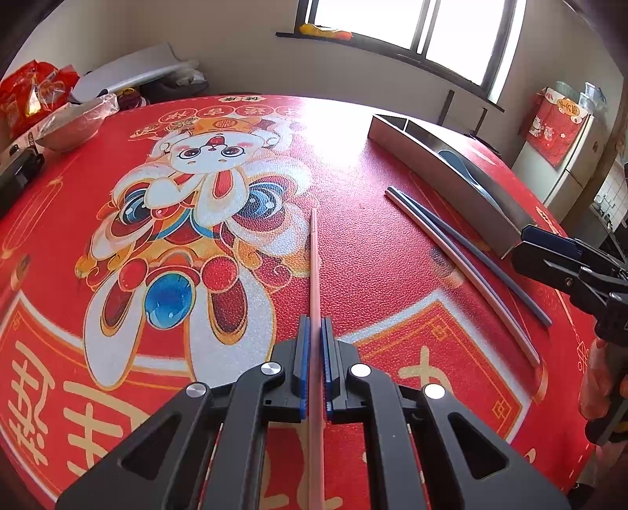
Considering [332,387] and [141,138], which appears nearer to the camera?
[332,387]

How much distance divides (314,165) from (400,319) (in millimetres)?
182

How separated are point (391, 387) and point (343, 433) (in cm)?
5.2

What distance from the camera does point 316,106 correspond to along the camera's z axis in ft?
1.377

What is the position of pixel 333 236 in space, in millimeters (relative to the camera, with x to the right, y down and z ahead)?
(16, -19, 182)

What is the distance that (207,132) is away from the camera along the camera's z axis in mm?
283

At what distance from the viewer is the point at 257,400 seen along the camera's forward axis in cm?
6.4

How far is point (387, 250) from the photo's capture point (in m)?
0.181

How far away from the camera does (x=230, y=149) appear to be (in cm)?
25.2

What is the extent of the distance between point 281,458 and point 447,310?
143 millimetres

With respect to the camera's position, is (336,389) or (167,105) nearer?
(336,389)

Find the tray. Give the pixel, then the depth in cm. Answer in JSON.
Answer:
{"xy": [444, 173], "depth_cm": 24.0}

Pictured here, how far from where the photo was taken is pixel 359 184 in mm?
238

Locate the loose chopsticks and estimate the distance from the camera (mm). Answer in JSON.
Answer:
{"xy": [463, 259], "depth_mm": 182}

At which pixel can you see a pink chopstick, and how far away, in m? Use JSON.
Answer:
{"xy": [314, 267], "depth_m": 0.158}

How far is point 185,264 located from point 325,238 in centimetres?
10.2

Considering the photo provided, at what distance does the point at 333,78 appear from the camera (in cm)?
96.7

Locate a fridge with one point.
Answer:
[575,171]

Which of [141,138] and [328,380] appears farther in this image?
[141,138]

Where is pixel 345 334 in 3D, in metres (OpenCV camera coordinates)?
(0.019, 0.042, 0.133)

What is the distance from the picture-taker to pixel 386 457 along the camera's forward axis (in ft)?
0.138
